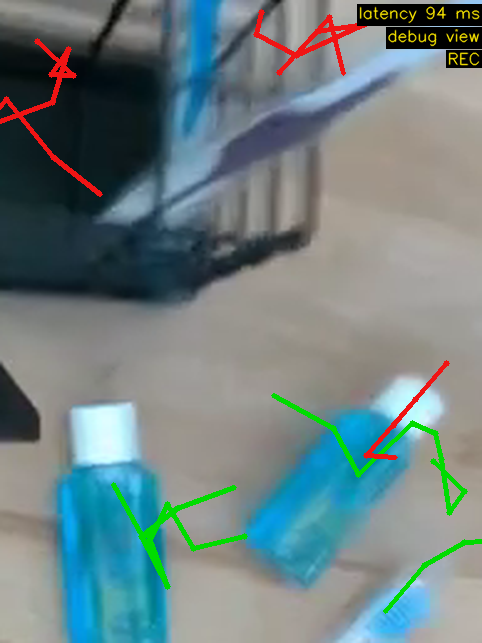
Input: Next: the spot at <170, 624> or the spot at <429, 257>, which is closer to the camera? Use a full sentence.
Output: Of the spot at <170, 624> and the spot at <429, 257>, nearest the camera position is the spot at <170, 624>.
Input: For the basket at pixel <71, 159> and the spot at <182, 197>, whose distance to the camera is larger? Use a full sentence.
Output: When the basket at pixel <71, 159> and the spot at <182, 197> are compared by camera distance, the farther is the basket at pixel <71, 159>.
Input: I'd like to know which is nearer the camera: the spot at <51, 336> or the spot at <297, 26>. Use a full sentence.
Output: When the spot at <51, 336> and the spot at <297, 26> are compared by distance to the camera, the closer is the spot at <51, 336>.
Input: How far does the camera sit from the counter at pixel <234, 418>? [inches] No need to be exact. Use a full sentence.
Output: The estimated depth of the counter at pixel <234, 418> from the camera is 12 in.
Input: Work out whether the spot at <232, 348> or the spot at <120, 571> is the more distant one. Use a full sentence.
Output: Checking the spot at <232, 348> against the spot at <120, 571>, the farther from the camera turns out to be the spot at <232, 348>.
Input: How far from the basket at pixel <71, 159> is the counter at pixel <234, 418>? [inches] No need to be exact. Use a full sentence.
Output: Going straight from the counter at pixel <234, 418> to the basket at pixel <71, 159> covers 4 in.
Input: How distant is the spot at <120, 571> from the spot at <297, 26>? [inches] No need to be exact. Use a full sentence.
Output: The actual distance between the spot at <297, 26> and the spot at <120, 571> is close to 8 in.
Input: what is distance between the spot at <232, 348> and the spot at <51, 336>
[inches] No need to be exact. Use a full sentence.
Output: The spot at <232, 348> and the spot at <51, 336> are 3 in apart.
